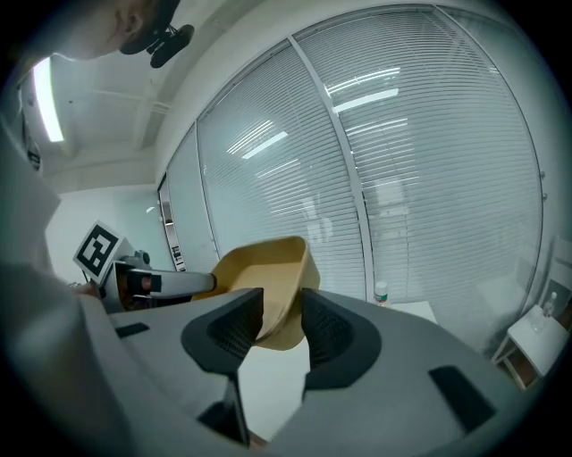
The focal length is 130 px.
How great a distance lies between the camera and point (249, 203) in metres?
0.813

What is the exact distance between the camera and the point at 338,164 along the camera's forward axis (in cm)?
52.9

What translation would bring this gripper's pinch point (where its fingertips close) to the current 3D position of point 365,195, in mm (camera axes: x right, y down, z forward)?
(327, -179, 392)

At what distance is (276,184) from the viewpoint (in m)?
0.696

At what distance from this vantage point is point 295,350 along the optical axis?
15.72 inches

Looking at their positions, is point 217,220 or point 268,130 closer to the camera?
point 268,130

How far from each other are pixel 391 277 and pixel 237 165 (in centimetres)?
105.8

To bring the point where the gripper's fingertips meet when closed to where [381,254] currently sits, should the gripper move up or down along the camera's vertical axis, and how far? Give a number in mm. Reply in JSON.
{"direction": "down", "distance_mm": 72}

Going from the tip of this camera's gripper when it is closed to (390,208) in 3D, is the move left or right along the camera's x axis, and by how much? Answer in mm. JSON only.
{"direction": "right", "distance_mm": 417}

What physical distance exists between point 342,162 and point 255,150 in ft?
1.645

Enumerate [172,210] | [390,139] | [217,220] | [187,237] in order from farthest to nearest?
[172,210], [187,237], [217,220], [390,139]

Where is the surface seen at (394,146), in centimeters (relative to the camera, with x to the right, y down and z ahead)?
(42.0, -30.8, 39.7)

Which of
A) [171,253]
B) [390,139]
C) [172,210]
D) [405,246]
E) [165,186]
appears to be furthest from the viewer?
[171,253]

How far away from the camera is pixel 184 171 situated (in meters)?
1.222

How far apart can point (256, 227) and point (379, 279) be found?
722mm

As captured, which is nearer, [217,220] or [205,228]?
[217,220]

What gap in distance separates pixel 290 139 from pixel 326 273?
698 millimetres

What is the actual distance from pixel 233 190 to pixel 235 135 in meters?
0.382

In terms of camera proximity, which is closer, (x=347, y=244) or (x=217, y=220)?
(x=347, y=244)

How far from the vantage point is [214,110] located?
85.0cm

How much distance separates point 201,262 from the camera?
1322 mm

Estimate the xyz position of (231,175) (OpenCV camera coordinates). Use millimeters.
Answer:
(-380, -346, 855)

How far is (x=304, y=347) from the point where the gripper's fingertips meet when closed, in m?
0.509

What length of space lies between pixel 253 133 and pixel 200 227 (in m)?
0.971

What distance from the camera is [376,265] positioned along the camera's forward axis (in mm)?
519

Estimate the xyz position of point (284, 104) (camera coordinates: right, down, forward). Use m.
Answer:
(-0.010, -0.647, 0.578)

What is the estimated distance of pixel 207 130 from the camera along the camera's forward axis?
923mm
